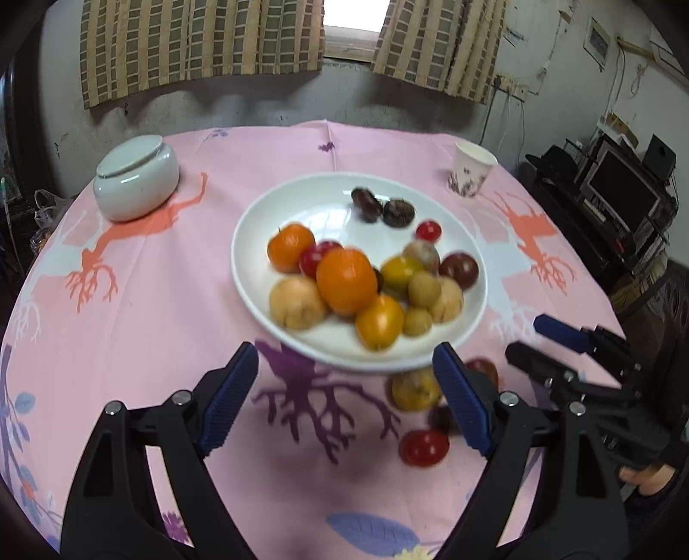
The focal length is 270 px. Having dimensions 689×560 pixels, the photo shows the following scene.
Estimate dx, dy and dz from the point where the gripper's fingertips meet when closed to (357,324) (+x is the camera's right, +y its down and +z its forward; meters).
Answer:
(0.010, 0.003, 0.063)

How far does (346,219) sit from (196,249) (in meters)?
0.174

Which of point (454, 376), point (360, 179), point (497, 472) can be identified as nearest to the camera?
point (497, 472)

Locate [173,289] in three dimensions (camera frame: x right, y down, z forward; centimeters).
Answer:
(-16.3, 1.5, 21.5)

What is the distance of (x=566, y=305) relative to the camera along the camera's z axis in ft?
0.874

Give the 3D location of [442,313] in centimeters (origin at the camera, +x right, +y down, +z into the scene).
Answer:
(8.2, 3.4, 21.0)

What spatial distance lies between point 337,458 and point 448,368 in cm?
11.6

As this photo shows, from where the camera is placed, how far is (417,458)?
143mm

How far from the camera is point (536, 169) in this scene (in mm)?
1019

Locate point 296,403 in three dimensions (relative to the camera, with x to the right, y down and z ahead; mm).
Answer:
(-35, 94, 172)

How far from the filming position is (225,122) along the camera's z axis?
78.9 centimetres

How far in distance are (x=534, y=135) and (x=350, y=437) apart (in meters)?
1.487

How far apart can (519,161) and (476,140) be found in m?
0.327

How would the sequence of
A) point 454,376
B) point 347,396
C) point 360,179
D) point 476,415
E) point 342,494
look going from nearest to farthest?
1. point 476,415
2. point 454,376
3. point 342,494
4. point 347,396
5. point 360,179

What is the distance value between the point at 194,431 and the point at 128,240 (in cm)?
29.9

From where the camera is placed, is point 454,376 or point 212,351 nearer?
point 454,376

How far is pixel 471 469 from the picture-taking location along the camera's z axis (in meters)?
0.150

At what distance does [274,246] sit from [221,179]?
0.628 ft

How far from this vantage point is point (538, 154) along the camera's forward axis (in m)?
1.030

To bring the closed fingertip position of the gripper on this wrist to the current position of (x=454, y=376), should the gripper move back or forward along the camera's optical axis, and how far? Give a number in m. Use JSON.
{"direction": "back", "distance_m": 0.040}

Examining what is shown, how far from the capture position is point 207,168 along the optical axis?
34.4 centimetres

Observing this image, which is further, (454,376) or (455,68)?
(455,68)

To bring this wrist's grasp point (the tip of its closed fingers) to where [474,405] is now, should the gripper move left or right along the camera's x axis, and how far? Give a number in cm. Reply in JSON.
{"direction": "right", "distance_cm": 4.3}

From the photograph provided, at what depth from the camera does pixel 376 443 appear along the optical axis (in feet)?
0.531

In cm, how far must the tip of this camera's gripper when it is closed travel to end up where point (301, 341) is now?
6.6

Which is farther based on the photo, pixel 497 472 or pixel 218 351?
pixel 218 351

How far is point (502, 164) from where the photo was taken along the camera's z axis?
1.075 metres
